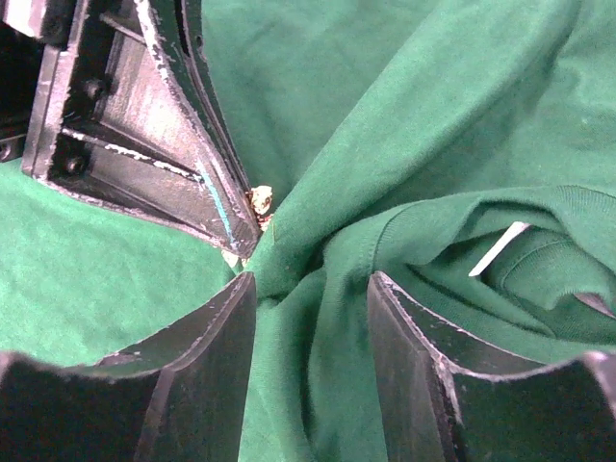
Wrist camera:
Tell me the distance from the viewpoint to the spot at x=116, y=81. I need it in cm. 14.3 centimetres.
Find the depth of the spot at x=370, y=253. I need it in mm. 151 millimetres.
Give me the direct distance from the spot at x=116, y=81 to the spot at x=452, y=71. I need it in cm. 12.9 centimetres.
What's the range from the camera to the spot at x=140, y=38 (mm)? 132 millimetres.
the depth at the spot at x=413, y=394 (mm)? 76 millimetres.
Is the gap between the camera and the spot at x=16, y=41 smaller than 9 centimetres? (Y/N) N.
